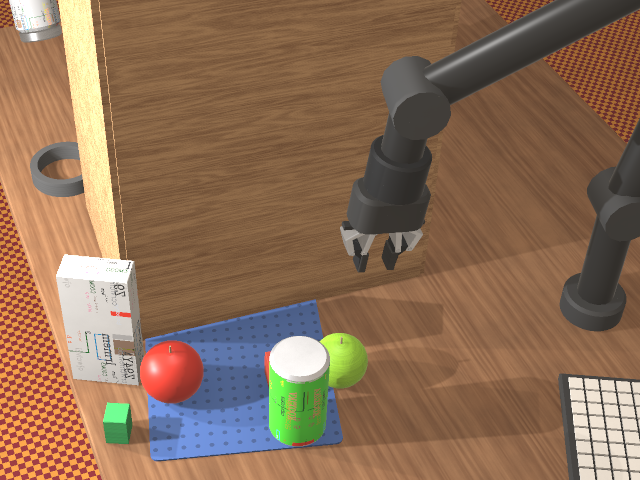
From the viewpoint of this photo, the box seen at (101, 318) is 1.28 m away.
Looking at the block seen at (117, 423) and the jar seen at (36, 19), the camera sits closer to the block.
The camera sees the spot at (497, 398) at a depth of 1.36 m.
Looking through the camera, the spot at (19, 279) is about 2.63 m away.
